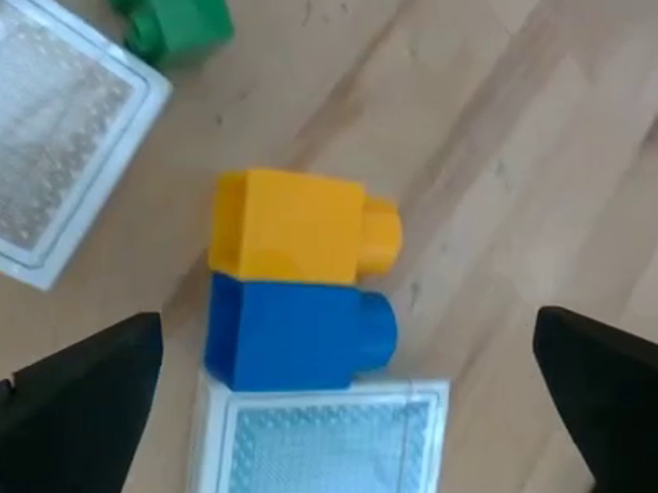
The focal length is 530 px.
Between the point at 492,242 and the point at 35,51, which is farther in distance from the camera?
the point at 492,242

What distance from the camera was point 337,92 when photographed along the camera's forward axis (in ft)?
0.617

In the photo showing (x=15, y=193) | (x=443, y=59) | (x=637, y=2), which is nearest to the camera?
(x=15, y=193)

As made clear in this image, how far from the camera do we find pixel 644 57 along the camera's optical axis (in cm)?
26.8

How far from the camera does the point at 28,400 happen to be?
0.217ft

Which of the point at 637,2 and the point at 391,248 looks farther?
the point at 637,2

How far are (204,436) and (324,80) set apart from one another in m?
0.123

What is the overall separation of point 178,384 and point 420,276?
0.328 ft

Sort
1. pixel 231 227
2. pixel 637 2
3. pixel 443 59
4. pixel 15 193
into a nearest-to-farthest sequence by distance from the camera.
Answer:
pixel 15 193 → pixel 231 227 → pixel 443 59 → pixel 637 2

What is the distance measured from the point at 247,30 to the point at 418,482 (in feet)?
0.551

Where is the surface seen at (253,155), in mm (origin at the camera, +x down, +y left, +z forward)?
(-30, 25, 175)

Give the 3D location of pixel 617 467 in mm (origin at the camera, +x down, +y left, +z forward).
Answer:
(35, -46, 87)

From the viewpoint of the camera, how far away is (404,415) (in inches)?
7.39

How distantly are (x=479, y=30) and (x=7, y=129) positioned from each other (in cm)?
17.8

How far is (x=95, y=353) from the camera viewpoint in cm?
8.2

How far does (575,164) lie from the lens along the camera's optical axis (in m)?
0.249

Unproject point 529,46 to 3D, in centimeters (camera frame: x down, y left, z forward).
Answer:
(-8.6, -8.6, 23.1)

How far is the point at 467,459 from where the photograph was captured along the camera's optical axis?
0.229 m

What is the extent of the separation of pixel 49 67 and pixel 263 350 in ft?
0.304

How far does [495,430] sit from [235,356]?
143mm

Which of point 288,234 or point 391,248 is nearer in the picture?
point 288,234

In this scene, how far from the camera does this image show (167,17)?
5.06 inches

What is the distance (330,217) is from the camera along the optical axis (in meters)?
0.154
